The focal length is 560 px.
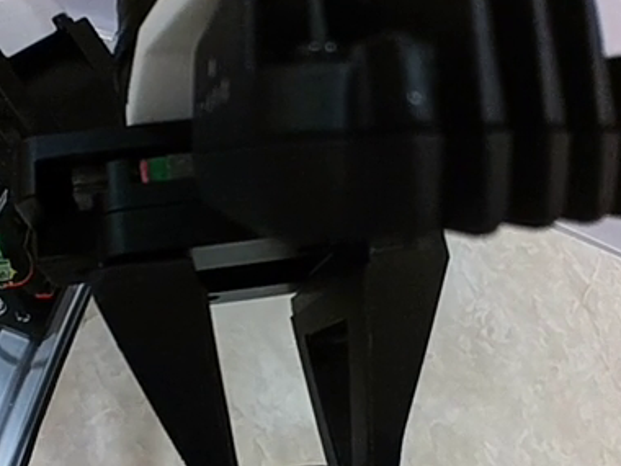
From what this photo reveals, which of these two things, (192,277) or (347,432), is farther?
(347,432)

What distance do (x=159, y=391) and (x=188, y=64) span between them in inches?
2.33

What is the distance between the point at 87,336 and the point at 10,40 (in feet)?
0.622

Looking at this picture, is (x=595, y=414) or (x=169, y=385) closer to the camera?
(x=169, y=385)

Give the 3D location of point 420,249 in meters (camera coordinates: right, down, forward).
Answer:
(0.023, 0.003, 0.114)

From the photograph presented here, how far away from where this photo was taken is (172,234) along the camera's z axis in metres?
0.101

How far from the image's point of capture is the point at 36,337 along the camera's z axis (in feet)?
1.060

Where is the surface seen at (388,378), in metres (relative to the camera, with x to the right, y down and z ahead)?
(0.016, 0.030, 0.113)

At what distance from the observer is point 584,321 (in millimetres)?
473

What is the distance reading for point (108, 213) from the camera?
0.327 feet

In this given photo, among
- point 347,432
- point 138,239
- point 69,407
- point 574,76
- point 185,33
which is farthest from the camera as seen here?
point 69,407

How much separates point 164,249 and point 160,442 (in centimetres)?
25.8

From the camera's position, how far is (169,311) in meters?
0.099

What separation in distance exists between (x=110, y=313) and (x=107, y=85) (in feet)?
0.717

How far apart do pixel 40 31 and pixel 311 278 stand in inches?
8.88

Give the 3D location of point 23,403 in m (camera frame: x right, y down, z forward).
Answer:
(-0.177, 0.103, 0.302)

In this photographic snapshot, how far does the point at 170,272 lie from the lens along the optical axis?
9.9 centimetres

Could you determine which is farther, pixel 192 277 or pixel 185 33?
pixel 192 277

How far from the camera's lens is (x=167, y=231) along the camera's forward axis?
101 millimetres

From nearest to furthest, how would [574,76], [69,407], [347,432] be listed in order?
[574,76] < [347,432] < [69,407]

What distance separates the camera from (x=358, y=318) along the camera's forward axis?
0.374 ft

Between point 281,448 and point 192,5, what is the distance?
319 millimetres

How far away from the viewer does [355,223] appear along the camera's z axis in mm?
38
